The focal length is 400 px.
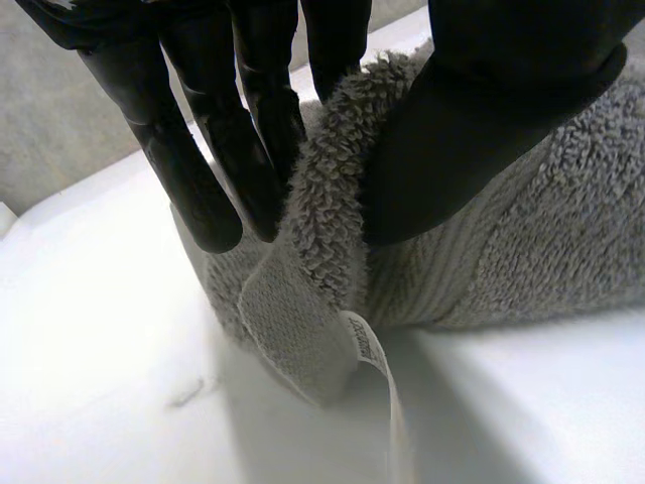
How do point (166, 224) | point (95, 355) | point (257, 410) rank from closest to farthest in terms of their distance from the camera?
point (257, 410) → point (95, 355) → point (166, 224)

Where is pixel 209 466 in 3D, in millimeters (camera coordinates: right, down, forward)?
(-43, 83, 148)

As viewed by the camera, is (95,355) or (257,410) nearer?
(257,410)

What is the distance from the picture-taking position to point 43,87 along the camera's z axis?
572mm

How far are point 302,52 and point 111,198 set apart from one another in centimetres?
39.7

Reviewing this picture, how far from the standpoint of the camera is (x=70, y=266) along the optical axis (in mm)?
370

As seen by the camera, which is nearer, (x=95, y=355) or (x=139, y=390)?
(x=139, y=390)

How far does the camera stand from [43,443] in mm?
197

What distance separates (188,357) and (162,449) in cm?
4.8

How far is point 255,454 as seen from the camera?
0.144 meters

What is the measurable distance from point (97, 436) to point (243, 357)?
3.12 inches

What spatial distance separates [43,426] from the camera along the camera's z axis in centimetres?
20.7

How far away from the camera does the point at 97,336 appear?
10.04 inches

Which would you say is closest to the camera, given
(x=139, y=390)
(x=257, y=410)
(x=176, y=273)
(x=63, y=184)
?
(x=257, y=410)

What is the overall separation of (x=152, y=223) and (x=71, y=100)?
0.367 metres

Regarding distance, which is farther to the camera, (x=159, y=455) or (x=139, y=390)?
(x=139, y=390)

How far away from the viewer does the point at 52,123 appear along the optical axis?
59.6cm

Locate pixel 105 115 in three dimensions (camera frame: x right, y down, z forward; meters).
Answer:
(-0.342, -0.204, 0.615)

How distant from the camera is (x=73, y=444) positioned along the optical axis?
18.8 cm

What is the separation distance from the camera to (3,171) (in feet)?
1.976

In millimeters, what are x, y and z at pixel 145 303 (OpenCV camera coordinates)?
(-120, 39, 265)

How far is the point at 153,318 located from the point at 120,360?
0.031 metres

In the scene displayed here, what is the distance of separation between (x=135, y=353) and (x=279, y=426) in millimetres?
118
